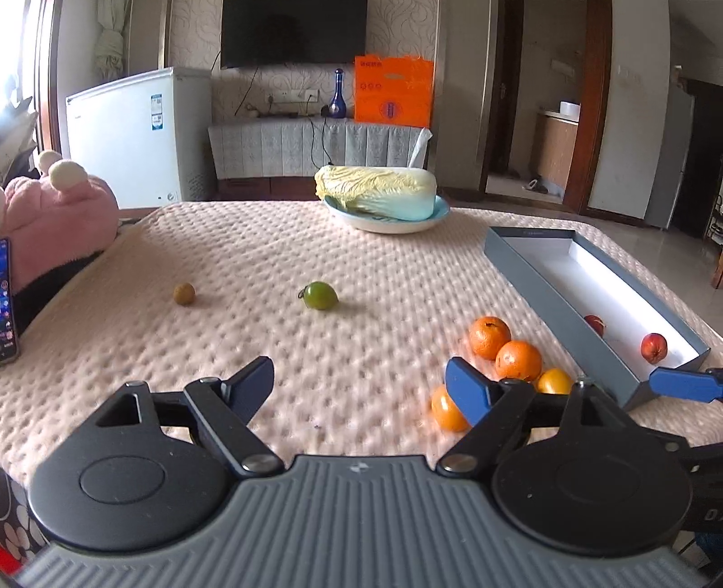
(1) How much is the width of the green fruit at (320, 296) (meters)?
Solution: About 0.030 m.
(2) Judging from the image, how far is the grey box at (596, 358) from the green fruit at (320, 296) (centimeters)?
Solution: Just about 26.3 cm.
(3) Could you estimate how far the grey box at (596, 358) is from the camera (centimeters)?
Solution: About 23.9 cm from the camera.
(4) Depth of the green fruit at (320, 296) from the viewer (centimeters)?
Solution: 31.9 cm or so.
